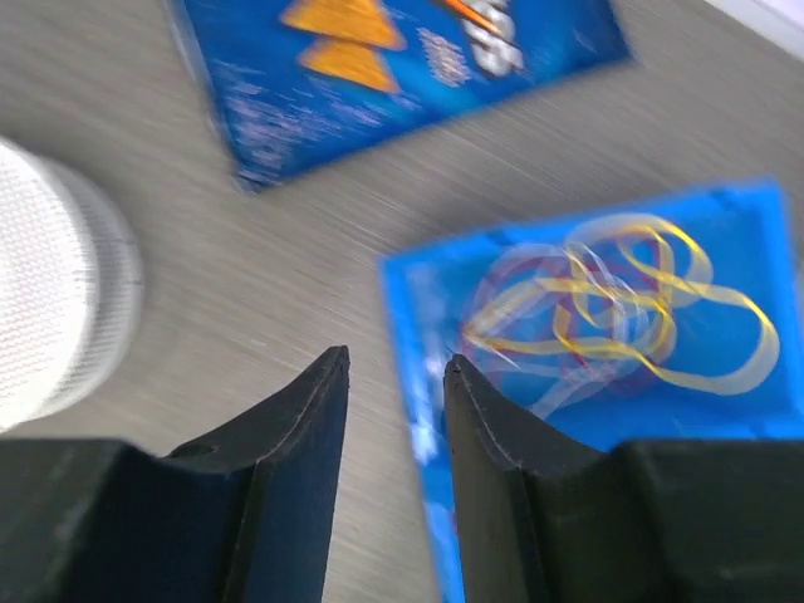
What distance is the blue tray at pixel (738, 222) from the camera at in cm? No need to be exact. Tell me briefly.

About 31 cm from the camera.

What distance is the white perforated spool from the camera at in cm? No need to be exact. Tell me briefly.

About 29 cm from the camera.

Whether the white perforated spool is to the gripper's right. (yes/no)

No.

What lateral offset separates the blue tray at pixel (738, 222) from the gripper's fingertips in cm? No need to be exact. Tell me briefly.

Maybe 21 cm right.

